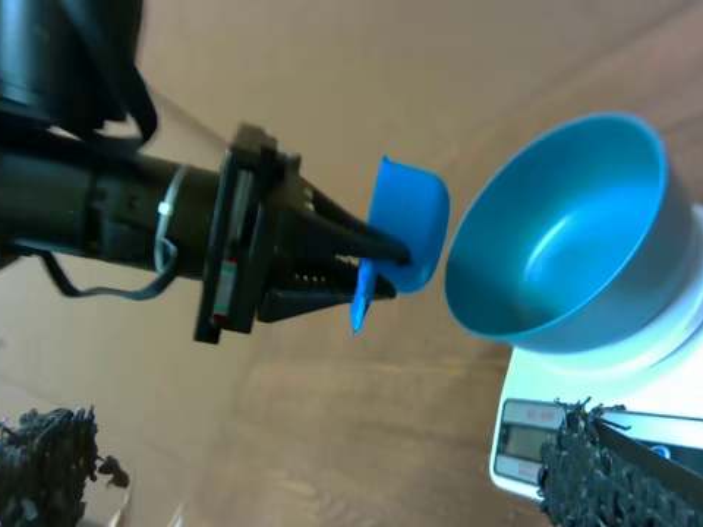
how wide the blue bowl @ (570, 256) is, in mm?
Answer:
162 mm.
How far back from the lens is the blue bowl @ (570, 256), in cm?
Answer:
35.1 cm.
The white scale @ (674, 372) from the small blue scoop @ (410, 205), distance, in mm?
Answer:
175 mm.
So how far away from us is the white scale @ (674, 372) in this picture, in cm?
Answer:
26.4 cm.
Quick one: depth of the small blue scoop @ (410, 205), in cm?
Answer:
27.2 cm.
